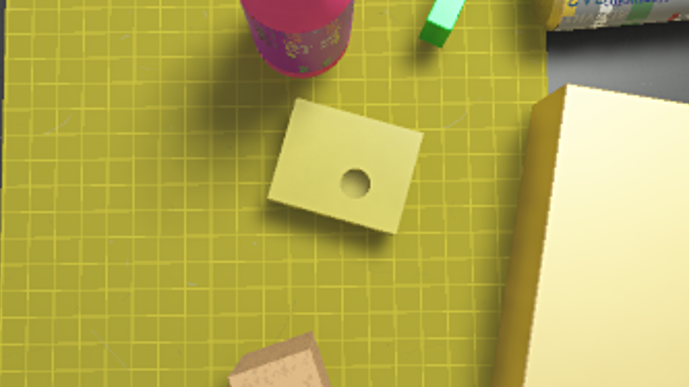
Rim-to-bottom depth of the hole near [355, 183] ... 0.015m
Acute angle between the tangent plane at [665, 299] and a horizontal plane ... 0 degrees
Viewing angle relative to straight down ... 3 degrees
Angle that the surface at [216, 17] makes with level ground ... 0 degrees
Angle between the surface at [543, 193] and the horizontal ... 89 degrees
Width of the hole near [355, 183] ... 0.017m
